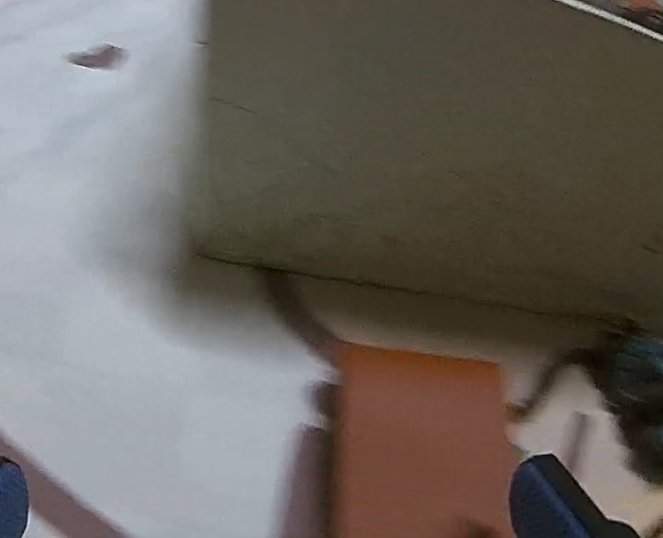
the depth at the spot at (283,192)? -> around 16.7 cm
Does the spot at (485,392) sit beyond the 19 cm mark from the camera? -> nope
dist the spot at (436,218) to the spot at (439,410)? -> around 5.8 cm
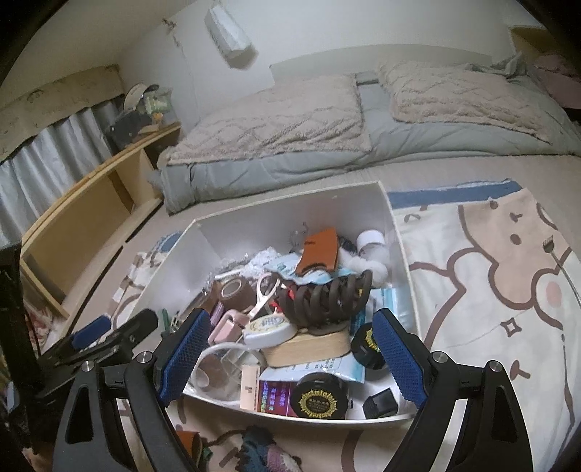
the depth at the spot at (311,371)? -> around 17.3 cm
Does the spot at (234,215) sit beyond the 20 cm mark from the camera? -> yep
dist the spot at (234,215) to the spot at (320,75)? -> around 80.3 cm
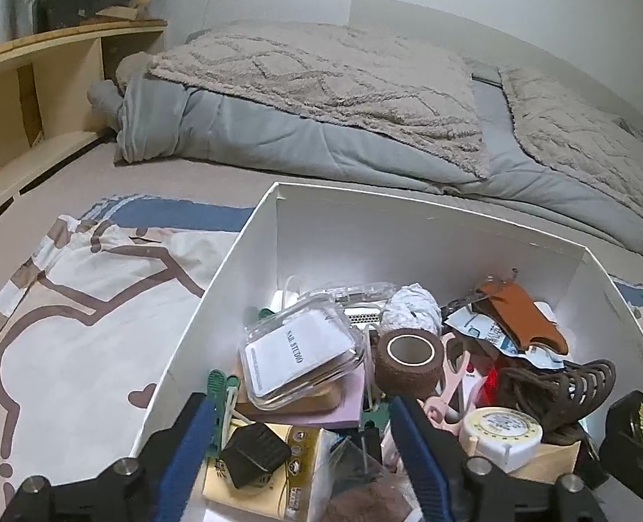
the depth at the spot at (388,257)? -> around 29.2 cm
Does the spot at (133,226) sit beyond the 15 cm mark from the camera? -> yep
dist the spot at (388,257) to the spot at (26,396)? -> around 32.7 cm
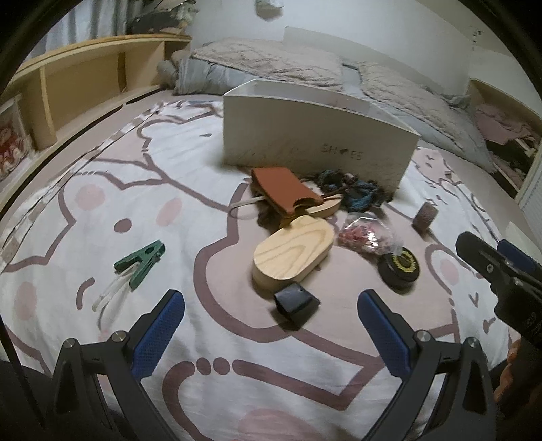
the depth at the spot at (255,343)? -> around 13.3 cm
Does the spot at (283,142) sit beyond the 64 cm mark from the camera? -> nope
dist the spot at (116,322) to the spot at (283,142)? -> around 28.9 cm
